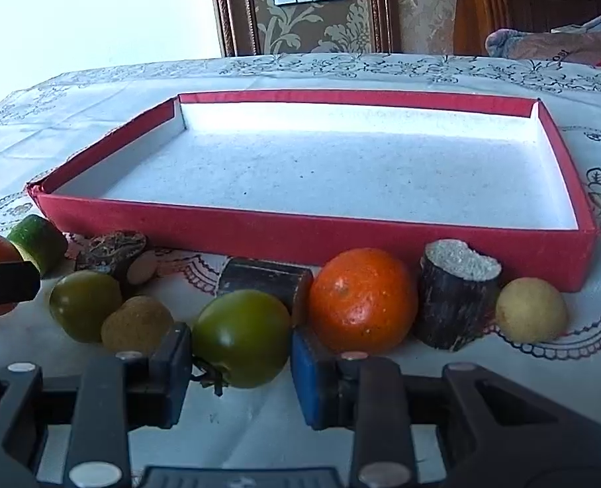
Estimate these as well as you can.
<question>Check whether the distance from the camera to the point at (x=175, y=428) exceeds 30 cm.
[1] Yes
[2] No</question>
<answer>[2] No</answer>
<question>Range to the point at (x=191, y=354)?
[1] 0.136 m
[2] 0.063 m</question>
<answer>[1] 0.136 m</answer>
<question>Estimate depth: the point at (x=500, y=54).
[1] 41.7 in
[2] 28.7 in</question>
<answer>[1] 41.7 in</answer>
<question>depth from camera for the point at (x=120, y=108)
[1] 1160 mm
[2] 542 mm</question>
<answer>[2] 542 mm</answer>
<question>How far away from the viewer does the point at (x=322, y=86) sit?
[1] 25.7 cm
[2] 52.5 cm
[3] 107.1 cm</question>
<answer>[2] 52.5 cm</answer>
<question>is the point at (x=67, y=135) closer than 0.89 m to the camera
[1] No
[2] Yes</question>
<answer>[2] Yes</answer>
